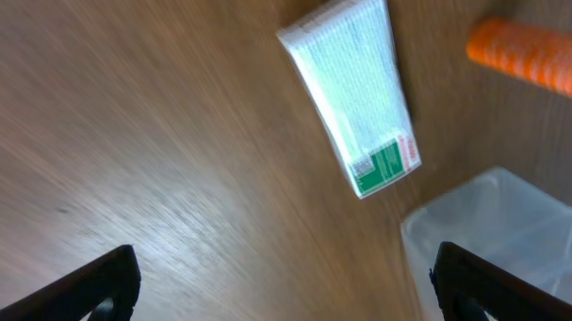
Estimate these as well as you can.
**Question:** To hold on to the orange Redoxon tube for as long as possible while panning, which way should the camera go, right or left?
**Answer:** Right.

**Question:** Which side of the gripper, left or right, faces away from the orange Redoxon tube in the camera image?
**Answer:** Left.

